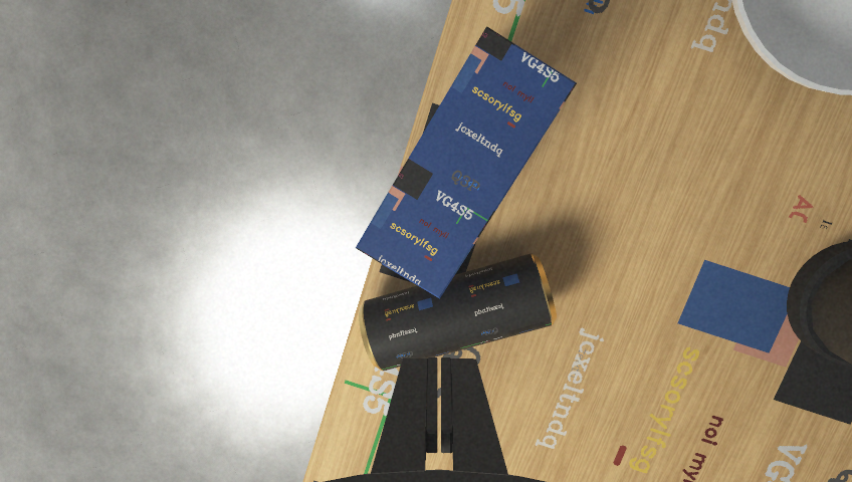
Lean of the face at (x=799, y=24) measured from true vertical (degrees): 86
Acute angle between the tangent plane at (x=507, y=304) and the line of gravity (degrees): 82
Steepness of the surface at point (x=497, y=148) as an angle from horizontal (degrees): 0
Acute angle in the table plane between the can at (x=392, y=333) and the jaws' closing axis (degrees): 17
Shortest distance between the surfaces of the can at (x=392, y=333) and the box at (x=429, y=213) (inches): 1.1
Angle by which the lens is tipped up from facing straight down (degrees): 11
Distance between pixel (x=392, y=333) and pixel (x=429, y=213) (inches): 6.6
